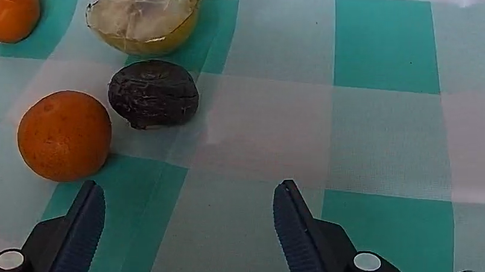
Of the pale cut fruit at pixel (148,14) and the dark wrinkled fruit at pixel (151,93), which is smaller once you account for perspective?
The dark wrinkled fruit.

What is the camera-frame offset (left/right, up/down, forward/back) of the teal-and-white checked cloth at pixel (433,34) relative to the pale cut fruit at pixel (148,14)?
15.1 centimetres right, 0.9 centimetres down, 2.4 centimetres back.

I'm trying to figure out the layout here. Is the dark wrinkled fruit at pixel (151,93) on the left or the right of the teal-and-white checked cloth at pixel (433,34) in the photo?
Left.

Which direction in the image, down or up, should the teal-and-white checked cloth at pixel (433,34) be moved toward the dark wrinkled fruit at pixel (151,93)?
Down.

